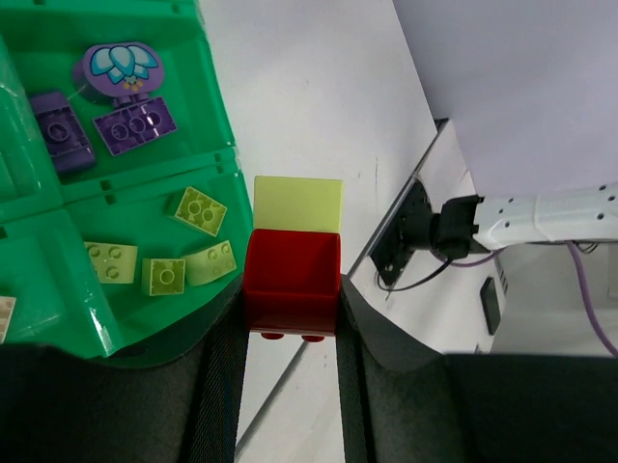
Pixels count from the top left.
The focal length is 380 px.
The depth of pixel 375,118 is 23.5 inches.
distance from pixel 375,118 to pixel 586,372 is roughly 23.7 inches
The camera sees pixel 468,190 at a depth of 33.5 inches.
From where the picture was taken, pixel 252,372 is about 17.0 inches away.
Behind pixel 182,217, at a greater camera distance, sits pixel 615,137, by 11.9 inches.
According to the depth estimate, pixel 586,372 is 1.3 inches from the camera.
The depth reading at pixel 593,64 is 22.9 inches.
